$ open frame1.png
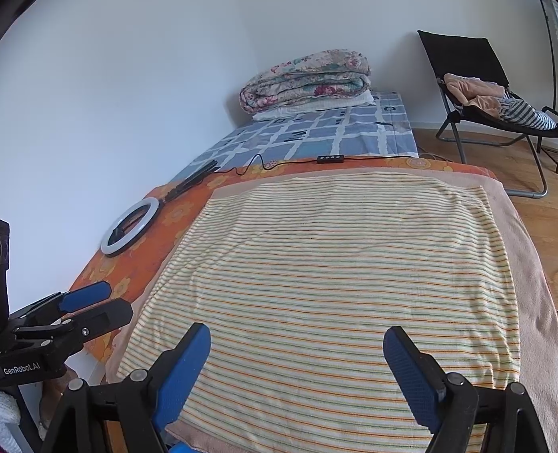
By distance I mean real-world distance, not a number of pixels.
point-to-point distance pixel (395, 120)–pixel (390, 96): 59.3 centimetres
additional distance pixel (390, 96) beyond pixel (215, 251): 82.8 centimetres
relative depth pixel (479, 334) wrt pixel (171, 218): -46.3 centimetres
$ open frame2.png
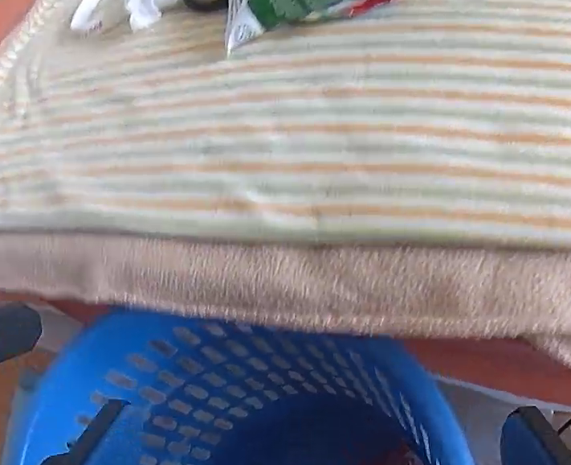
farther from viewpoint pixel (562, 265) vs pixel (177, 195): pixel (177, 195)
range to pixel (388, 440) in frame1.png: 14.1 centimetres
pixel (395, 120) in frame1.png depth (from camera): 84.7 centimetres
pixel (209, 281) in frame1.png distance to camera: 37.3 centimetres
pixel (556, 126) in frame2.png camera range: 15.5 centimetres
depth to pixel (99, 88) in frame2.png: 25.8 centimetres
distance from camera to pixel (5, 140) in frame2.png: 27.5 centimetres
